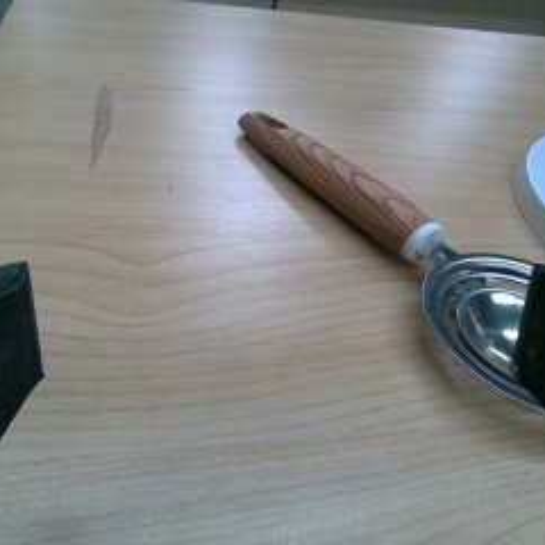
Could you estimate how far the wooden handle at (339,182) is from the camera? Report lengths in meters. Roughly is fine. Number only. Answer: 0.21
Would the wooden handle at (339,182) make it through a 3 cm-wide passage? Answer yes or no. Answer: yes
